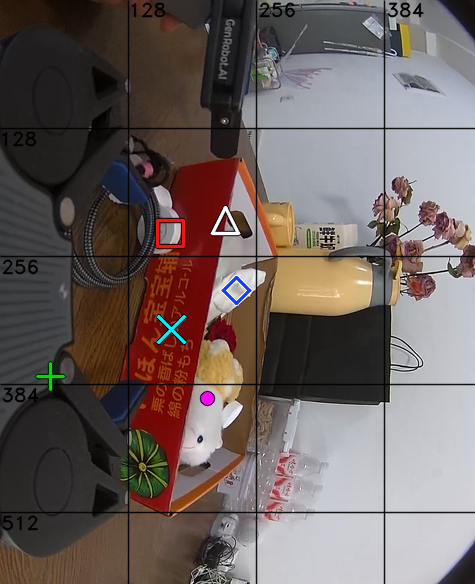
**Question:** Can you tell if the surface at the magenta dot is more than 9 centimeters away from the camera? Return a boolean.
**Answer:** True

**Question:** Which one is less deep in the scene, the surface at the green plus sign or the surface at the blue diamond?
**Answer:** The surface at the green plus sign.

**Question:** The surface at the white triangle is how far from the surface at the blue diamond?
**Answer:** 9.6 centimeters.

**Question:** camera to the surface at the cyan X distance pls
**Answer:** 20.5 centimeters.

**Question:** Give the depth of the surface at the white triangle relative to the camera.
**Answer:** 21.8 centimeters.

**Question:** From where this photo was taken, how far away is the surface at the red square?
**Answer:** 21.0 centimeters.

